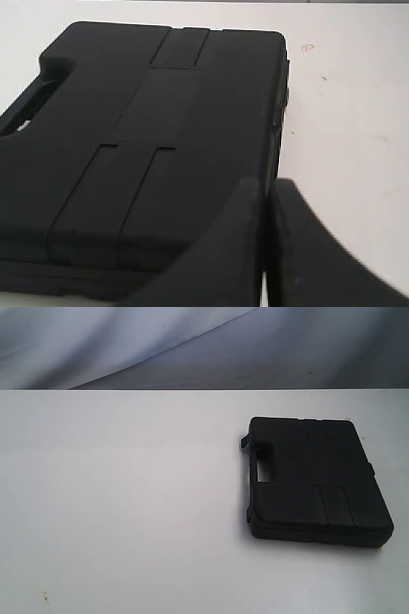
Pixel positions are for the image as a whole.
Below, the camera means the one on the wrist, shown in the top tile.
the case at (130, 153) depth value (meters):
0.330
TCP lateral offset to the case at (130, 153) (meters):
left by 0.084
